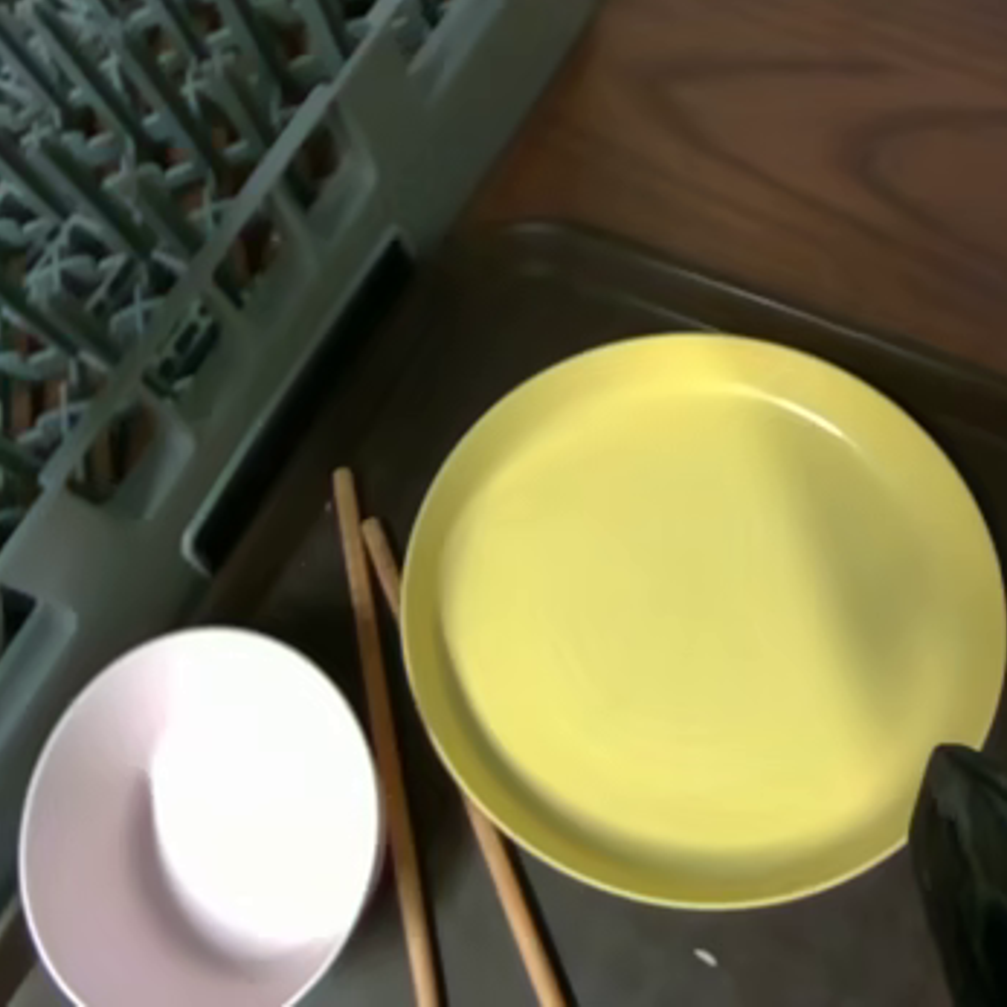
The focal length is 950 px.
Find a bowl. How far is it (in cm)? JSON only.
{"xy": [201, 802], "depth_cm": 33.3}
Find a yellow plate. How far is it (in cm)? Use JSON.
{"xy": [706, 596], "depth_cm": 31.6}
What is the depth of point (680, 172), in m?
0.385
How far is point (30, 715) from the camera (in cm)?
30.9
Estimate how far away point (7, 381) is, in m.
0.410
